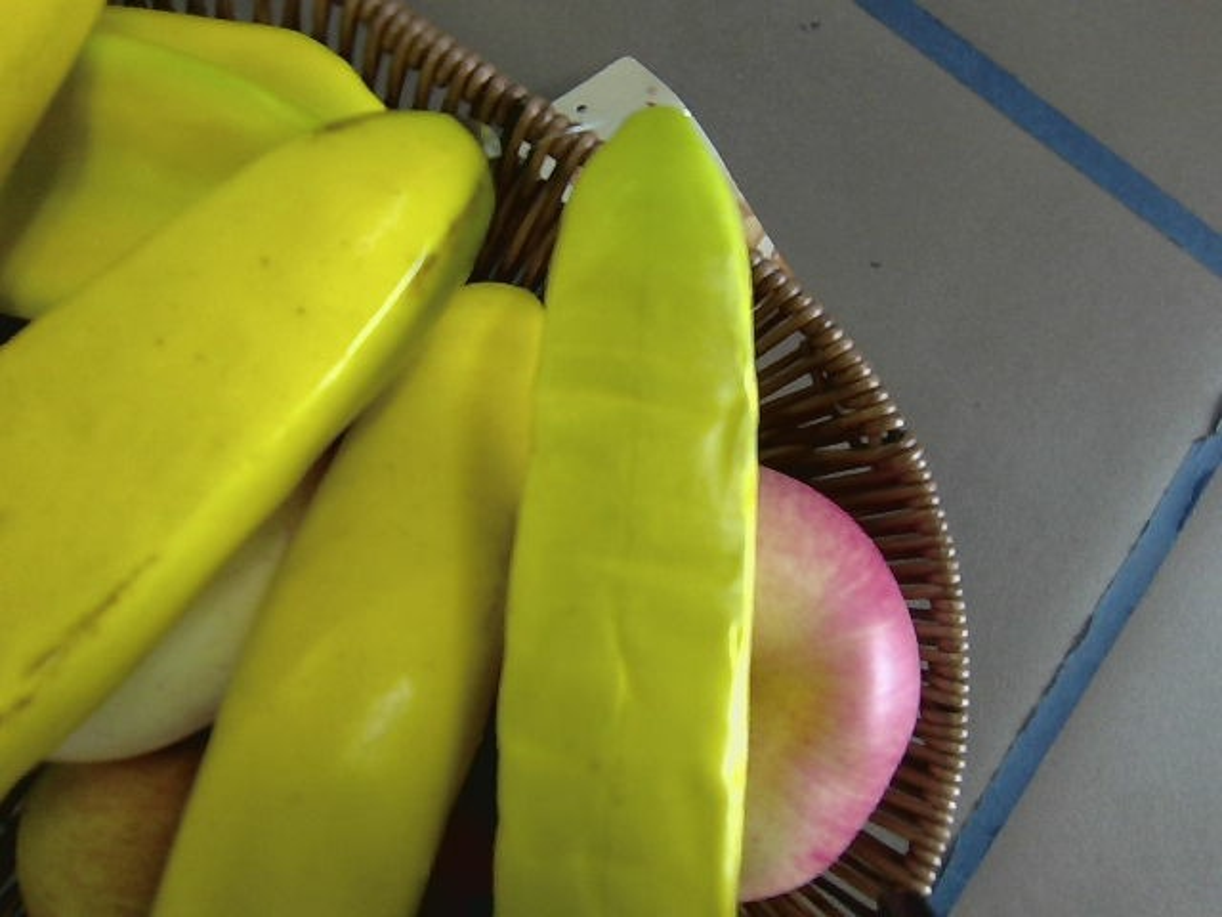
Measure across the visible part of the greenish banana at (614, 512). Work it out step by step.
Actual size ~ 3.3 cm
Edges: (520, 509), (755, 518)
Apparent size = sqrt((755 - 520)**2 + (518 - 509)**2) = 235 px
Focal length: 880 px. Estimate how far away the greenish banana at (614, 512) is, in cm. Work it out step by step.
Distance = focal length * actual size / apparent size = 880 * 3.3 / 235 = 12.4 cm
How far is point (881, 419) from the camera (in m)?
0.189
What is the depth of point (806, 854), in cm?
15.1
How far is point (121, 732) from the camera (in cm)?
14.7
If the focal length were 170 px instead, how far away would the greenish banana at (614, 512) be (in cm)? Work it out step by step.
Distance = focal length * actual size / apparent size = 170 * 3.3 / 235 = 2.4 cm
